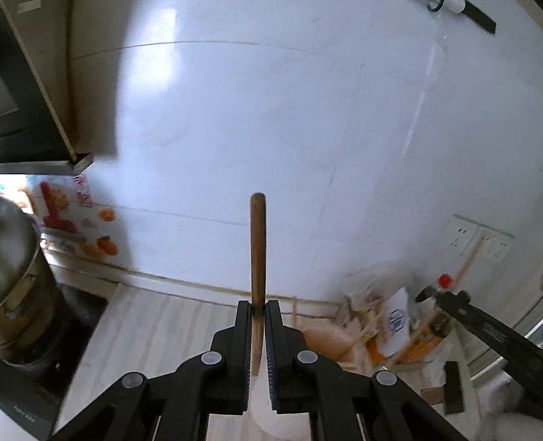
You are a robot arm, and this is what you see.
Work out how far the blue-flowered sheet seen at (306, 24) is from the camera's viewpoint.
I don't see the blue-flowered sheet anywhere in the frame.
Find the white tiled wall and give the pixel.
(275, 104)
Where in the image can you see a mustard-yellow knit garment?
I can't answer that: there isn't a mustard-yellow knit garment in the photo.
